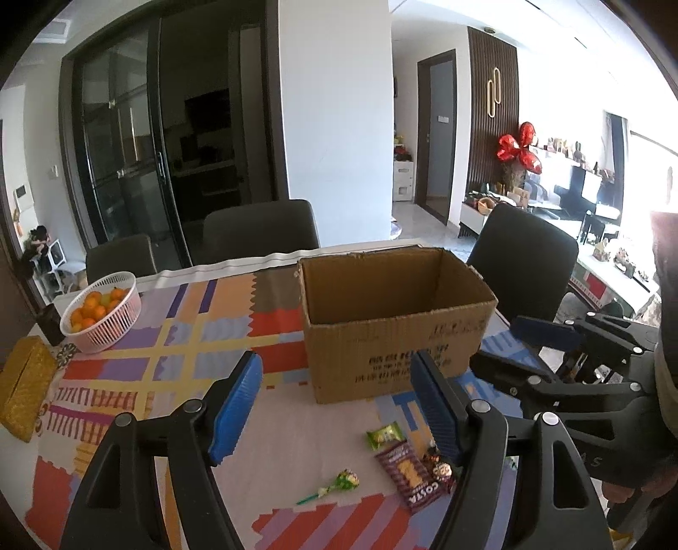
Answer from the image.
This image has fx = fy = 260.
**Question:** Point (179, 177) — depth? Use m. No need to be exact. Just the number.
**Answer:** 2.18

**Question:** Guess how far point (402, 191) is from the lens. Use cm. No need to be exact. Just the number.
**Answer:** 346

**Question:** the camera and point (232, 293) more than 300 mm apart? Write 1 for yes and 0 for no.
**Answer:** 1

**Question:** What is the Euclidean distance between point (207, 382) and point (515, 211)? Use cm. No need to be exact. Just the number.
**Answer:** 97

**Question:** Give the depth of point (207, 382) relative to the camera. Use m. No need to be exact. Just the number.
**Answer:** 0.36

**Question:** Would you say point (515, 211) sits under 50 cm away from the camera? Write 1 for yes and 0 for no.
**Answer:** 0

